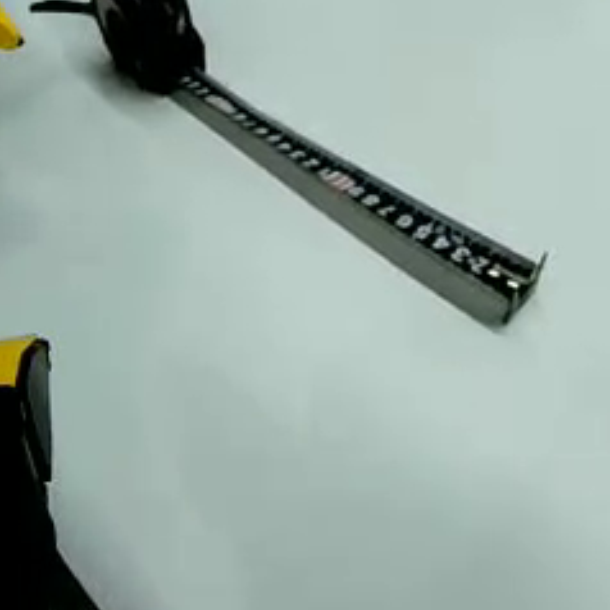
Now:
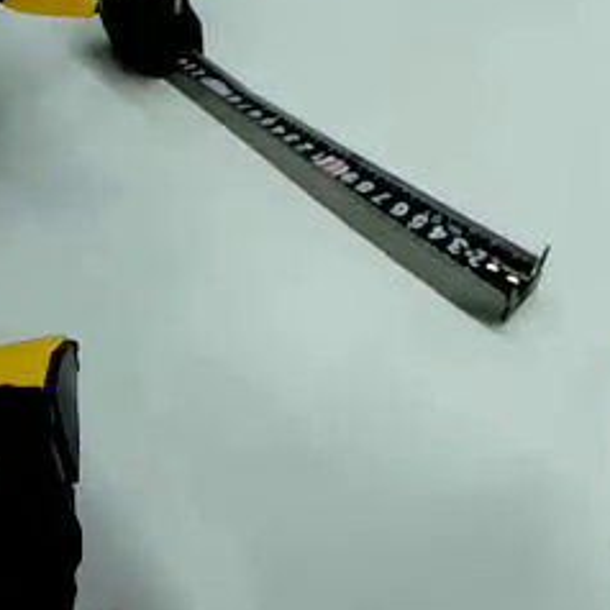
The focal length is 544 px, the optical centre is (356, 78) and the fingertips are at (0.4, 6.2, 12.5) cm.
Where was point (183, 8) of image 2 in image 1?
[186, 28]
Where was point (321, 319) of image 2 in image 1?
[332, 324]
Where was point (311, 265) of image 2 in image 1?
[313, 273]
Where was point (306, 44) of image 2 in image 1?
[305, 62]
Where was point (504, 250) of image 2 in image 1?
[504, 257]
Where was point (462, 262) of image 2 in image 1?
[466, 269]
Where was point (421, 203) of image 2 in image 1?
[425, 215]
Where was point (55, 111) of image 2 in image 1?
[55, 126]
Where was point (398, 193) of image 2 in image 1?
[402, 206]
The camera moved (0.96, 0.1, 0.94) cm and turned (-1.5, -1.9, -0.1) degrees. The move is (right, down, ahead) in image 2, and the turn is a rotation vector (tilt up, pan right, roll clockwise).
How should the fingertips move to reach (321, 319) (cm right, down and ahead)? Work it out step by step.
Match in image 1: (332, 324)
Lens distortion: large, but it mostly cancels out here
Corrected for the turn = (332, 324) rotated by (1.5, 1.9, 0.1) degrees = (350, 307)
Parallax in x = 350 - 321 = 29 px
Pixels from centre = 350 - 356 = -6 px
Depth = (focal length · move right - pixels from centre · move ahead) / parallax = (544 · 0.96 - (-6) · 0.94) / 29 = (522.24 - (-5.64)) / 29 = 527.88 / 29 = 18.2 cm
Right of the camera ≈ -1.3 cm
Down from the camera ≈ 8.7 cm
From the fingertips = (right, down, depth) - fingertips = (-1.3, 8.7, 18.2) - (0.4, 6.2, 12.5) = (-1.7, 2.5, 5.7) cm
Would closing now pinch that exact spot? no
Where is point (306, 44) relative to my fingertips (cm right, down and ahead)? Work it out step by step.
Match in image 1: (305, 62)
Lens distortion: small
Corrected for the turn = (305, 62) rotated by (1.5, 1.9, 0.1) degrees = (323, 48)
Parallax in x = 323 - 306 = 17 px
Pixels from centre = 323 - 356 = -33 px
Depth = (focal length · move right - pixels from centre · move ahead) / parallax = (544 · 0.96 - (-33) · 0.94) / 17 = (522.24 - (-31.02)) / 17 = 553.26 / 17 = 32.5 cm
Right of the camera = (x - centre x) · depth / focal length = (306 - 356) · 32.5 / 544 = -3.0 cm
Down from the camera = (y - centre y) · depth / focal length = (44 - 78) · 32.5 / 544 = -2.0 cm
From the fingertips = (right, down, depth) - fingertips = (-3.0, -2.0, 32.5) - (0.4, 6.2, 12.5) = (-3.4, -8.2, 20.0) cm
Would closing now pinch that exact spot? no
